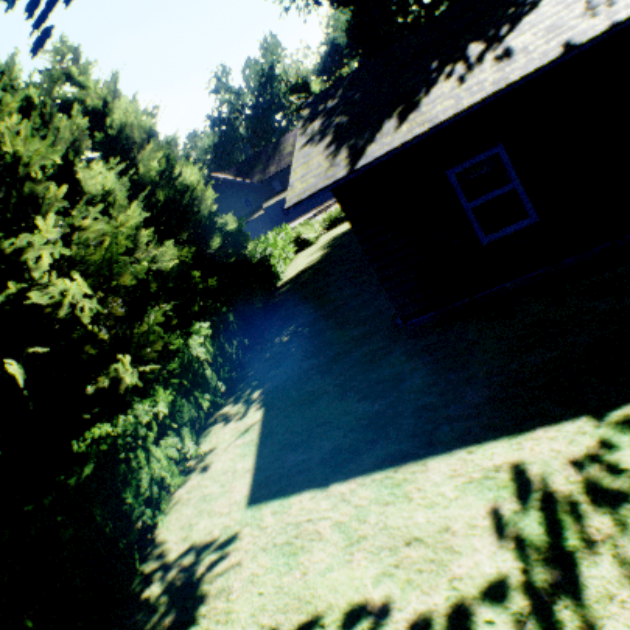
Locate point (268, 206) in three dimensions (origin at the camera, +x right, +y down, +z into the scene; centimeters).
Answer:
(-653, -1490, 6626)

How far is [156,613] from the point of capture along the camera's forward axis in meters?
6.49

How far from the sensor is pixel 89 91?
18.2m

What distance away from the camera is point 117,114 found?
57.7ft

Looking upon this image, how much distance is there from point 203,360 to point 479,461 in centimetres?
857

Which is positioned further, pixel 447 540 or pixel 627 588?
pixel 447 540

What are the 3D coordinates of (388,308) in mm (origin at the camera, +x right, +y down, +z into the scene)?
(1780, -209, 13053)

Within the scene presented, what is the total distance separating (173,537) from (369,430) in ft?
11.6

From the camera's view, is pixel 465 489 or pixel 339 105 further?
pixel 339 105

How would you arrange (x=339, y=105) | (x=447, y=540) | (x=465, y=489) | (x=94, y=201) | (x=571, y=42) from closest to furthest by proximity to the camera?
(x=447, y=540) < (x=465, y=489) < (x=571, y=42) < (x=339, y=105) < (x=94, y=201)

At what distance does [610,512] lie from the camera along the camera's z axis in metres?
4.92

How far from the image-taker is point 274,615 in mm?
5576

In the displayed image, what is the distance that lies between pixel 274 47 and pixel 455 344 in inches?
3119

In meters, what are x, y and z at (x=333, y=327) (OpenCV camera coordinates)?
(0.44, 0.29, 13.90)

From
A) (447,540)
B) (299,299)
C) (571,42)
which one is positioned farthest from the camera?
(299,299)

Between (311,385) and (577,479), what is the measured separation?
6.11 m

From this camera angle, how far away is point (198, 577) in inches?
266

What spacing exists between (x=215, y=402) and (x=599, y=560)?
8684mm

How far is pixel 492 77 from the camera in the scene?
828cm

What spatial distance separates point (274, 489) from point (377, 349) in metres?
4.14

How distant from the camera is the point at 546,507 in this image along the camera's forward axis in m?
5.26

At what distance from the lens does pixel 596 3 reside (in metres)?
8.11
